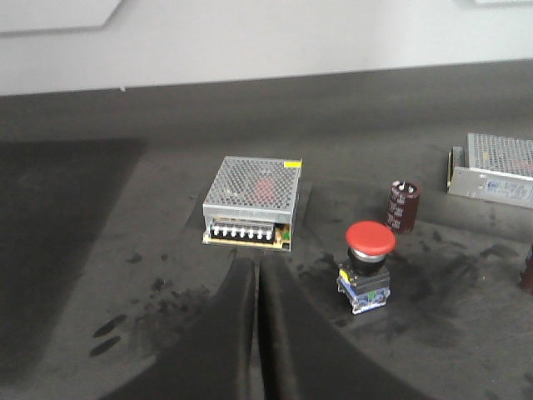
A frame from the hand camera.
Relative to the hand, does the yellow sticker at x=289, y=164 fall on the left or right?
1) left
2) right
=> 2
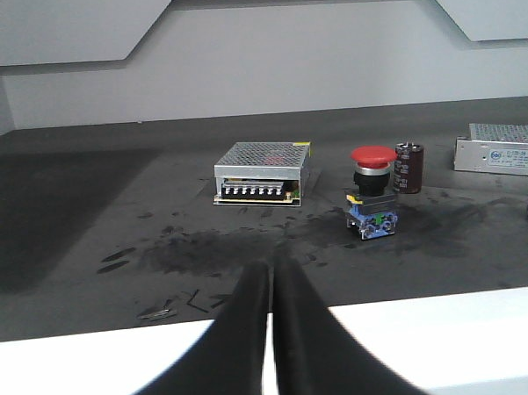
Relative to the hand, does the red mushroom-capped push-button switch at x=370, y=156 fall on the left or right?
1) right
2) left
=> 1
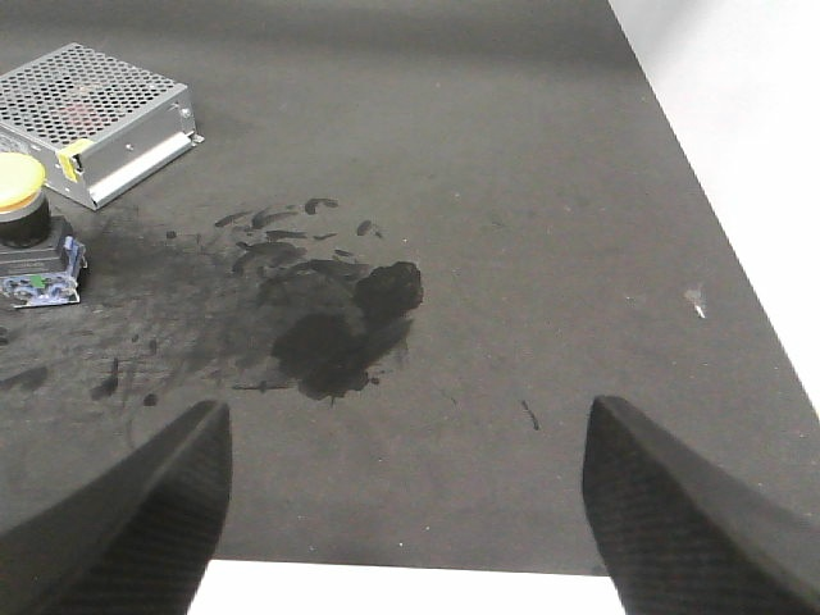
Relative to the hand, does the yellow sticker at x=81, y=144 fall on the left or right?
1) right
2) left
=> 2
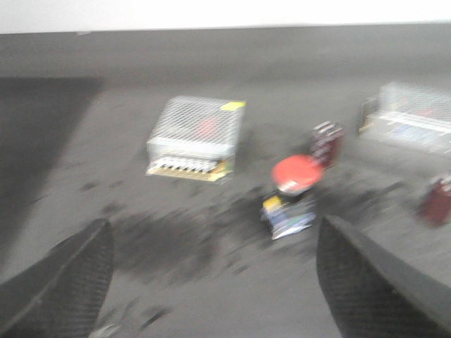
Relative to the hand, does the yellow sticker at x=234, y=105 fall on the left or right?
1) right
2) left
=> 1
